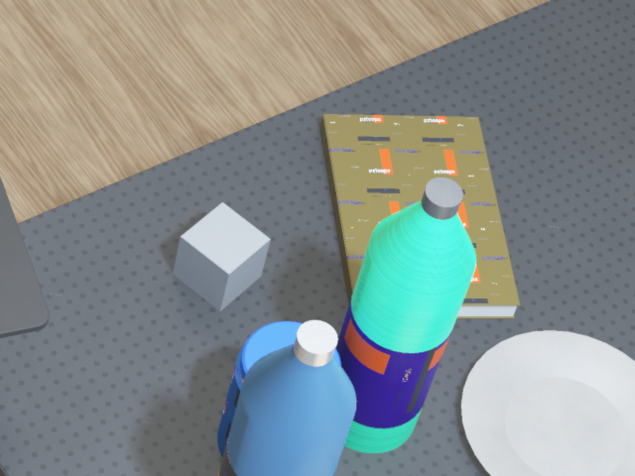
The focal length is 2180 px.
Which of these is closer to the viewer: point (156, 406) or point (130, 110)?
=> Checking point (156, 406) against point (130, 110), the one with less depth is point (156, 406).
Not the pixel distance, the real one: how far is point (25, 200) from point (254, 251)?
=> Going straight from point (25, 200) to point (254, 251) covers 1.1 meters.
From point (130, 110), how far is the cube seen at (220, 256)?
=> The distance of point (130, 110) from the cube seen at (220, 256) is about 1.2 meters.
